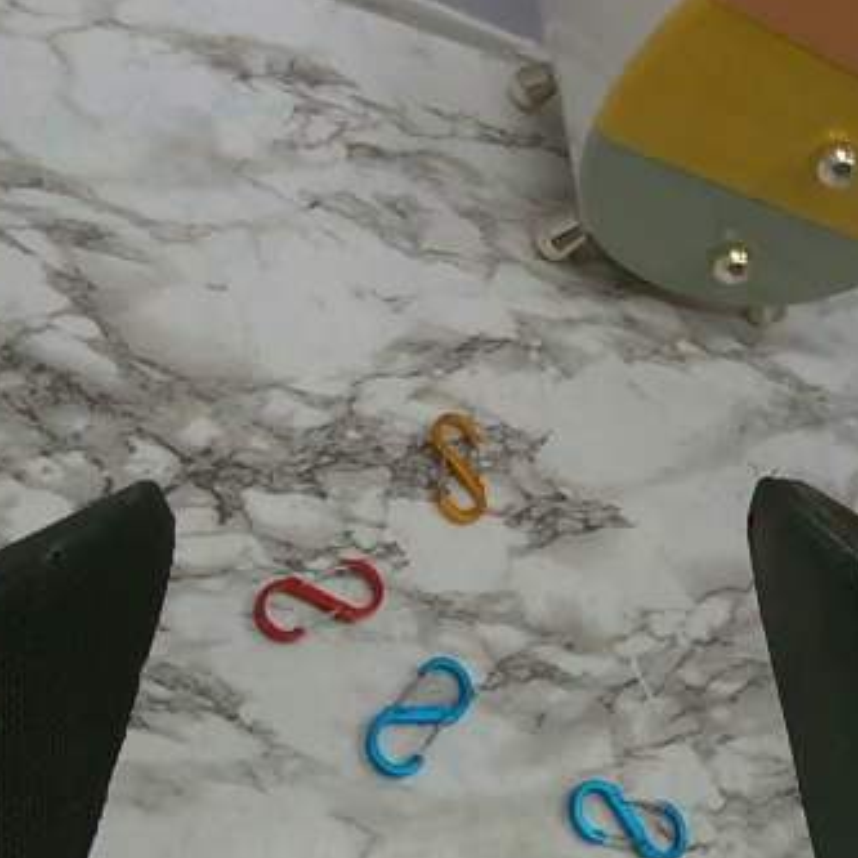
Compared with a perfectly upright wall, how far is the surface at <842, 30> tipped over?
3°

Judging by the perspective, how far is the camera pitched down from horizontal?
48°

